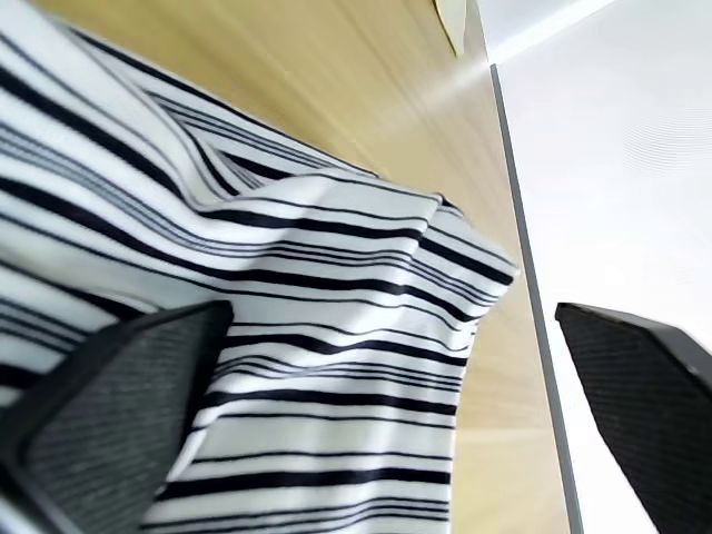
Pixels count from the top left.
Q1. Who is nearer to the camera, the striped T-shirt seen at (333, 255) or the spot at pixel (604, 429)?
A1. spot at pixel (604, 429)

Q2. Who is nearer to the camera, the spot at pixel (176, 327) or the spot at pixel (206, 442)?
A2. spot at pixel (176, 327)

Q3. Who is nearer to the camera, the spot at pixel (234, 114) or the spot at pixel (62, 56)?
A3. spot at pixel (62, 56)

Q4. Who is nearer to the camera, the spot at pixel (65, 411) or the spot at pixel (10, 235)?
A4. spot at pixel (65, 411)

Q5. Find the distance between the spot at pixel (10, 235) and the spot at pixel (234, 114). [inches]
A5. 3.1

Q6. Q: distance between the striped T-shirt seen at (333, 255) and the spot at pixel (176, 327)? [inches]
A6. 2.8

